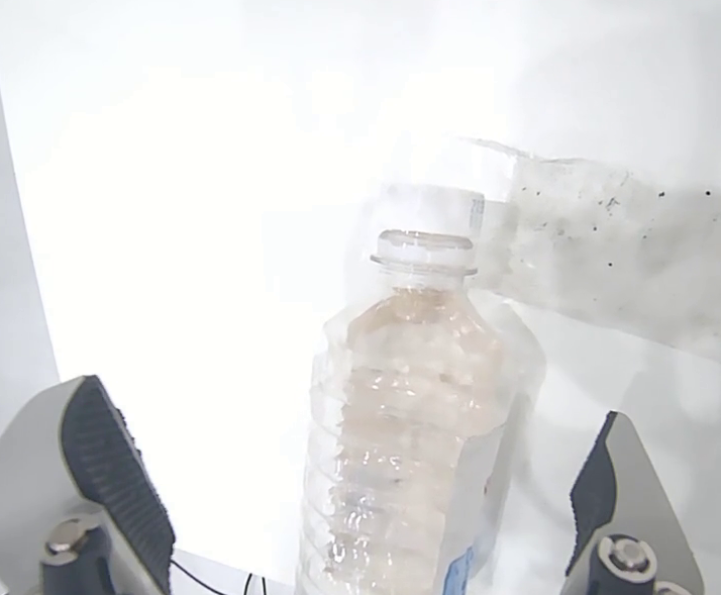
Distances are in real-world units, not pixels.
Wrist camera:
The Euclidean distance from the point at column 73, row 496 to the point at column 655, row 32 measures 18.5 cm.
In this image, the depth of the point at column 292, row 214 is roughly 20.0 cm.
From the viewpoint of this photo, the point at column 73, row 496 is 8.3 cm away.
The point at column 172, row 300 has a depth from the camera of 23.3 cm.
